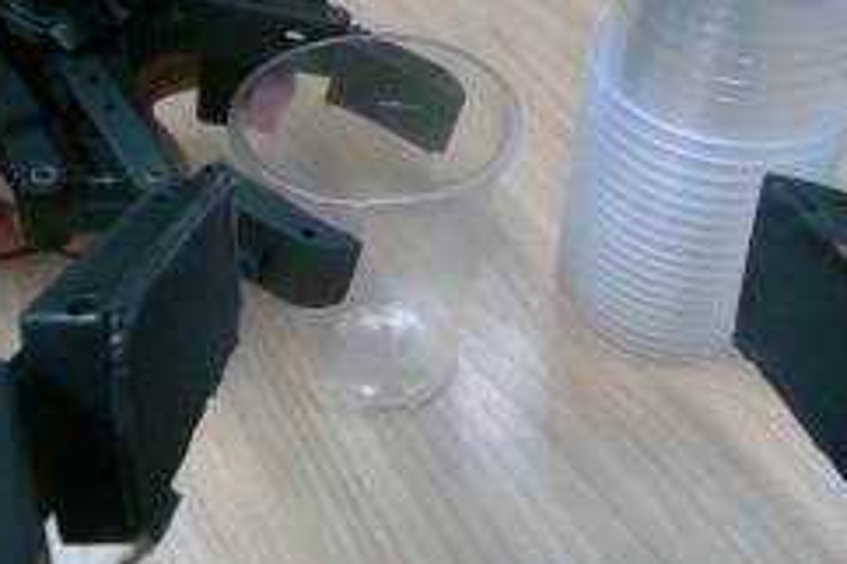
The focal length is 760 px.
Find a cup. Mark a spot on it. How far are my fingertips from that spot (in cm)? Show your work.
Where the fingertips would meet: at (475, 247), depth ~ 11.2 cm
Cup: at (372, 120), depth ~ 22.0 cm
Forward = object depth - fingertip depth = 22.0 - 11.2 = 10.8 cm
Right of the fingertips ~ -2.1 cm
Down from the fingertips ~ -2.8 cm
Straight-line distance = sqrt(forward**2 + right**2 + down**2) = sqrt(10.8**2 + (-2.1)**2 + (-2.8)**2) = 11.4 cm
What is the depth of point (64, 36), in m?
0.184
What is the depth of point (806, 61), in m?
0.166
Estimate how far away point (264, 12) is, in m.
0.218
